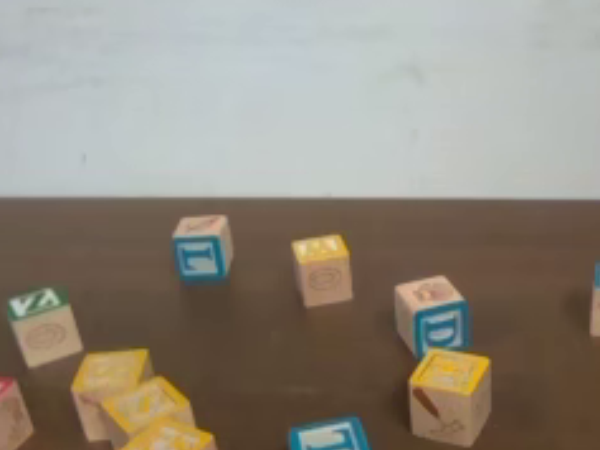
farther from lens, the spot at (383, 26) or the spot at (226, 400) ... the spot at (383, 26)
distance from camera to the spot at (294, 291) ... 20.6 inches
the spot at (218, 420) range from camera ... 16.1 inches
